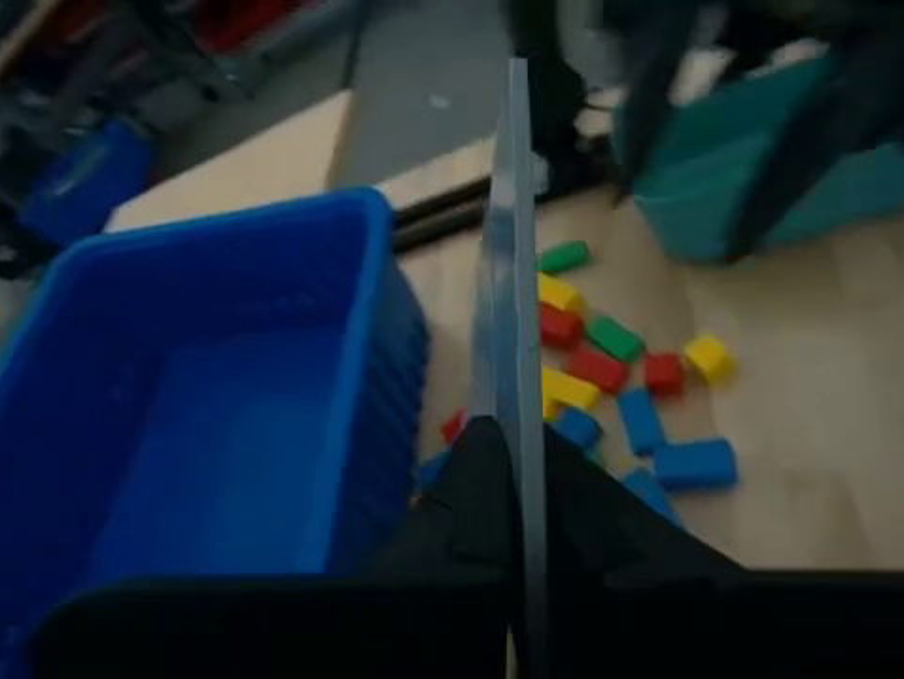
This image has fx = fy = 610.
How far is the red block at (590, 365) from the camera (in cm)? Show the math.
Actual size ≈ 6.0 cm
Opposite edges: (572, 357), (625, 382)
Apparent size = sqrt((625 - 572)^2 + (382 - 357)^2) = 59 px
Distance from the camera = focal length * actual size / apparent size = 610 * 6.0 / 59 = 62.0 cm
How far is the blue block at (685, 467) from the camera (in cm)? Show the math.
Actual size ≈ 6.2 cm
Opposite edges: (655, 471), (734, 461)
Apparent size = sqrt((734 - 655)^2 + (471 - 461)^2) = 80 px
Distance from the camera = focal length * actual size / apparent size = 610 * 6.2 / 80 = 47.3 cm
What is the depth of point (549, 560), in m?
0.077
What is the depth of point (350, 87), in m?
3.146
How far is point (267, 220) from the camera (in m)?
0.689
